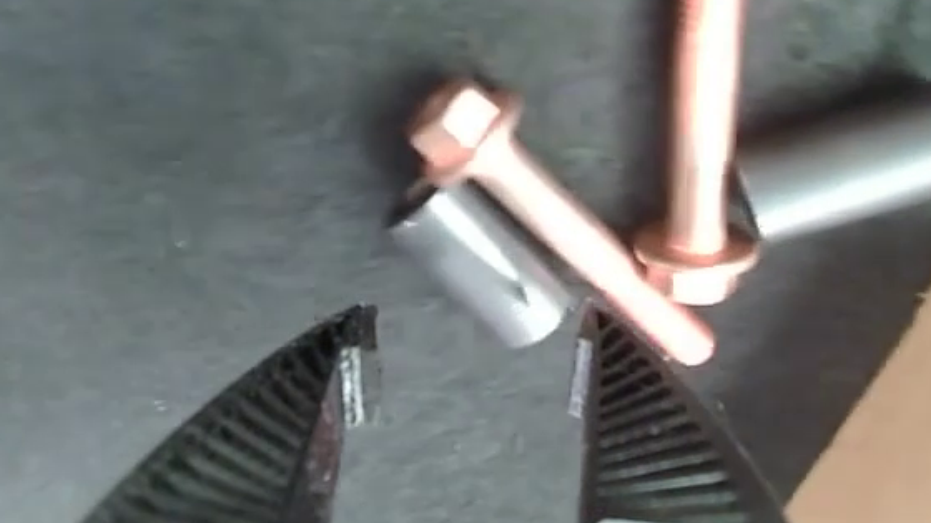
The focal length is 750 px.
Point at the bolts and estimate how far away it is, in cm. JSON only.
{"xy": [710, 17], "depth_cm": 13.5}
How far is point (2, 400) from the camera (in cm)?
19.8
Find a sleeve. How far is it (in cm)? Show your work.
Location: (481, 259)
Opposite edges: (453, 296), (518, 228)
Apparent span = √((518 - 453)² + (296 - 228)²) = 94 px
True span ≈ 2.0 cm
Distance from the camera = focal length · true span / apparent span = 750 · 2.0 / 94 = 16.0 cm
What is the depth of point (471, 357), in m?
0.19
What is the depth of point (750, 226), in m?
0.16
